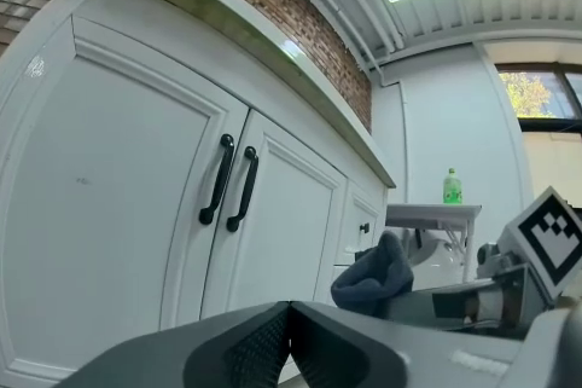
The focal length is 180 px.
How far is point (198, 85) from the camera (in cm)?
18.7
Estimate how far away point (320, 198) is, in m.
0.375
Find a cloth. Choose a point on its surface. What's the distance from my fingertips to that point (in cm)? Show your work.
Where the fingertips would meet: pixel (308, 300), depth ≈ 11.0 cm
Cloth: pixel (376, 279), depth ≈ 15.7 cm
Forward = object depth − fingertip depth = 15.7 − 11.0 = 4.7 cm
Right of the fingertips ≈ 6.7 cm
Down from the fingertips ≈ 0.5 cm
Straight-line distance = √(forward² + right² + down²) = √(4.7² + 6.7² + 0.5²) = 8.2 cm
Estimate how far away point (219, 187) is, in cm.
20.2
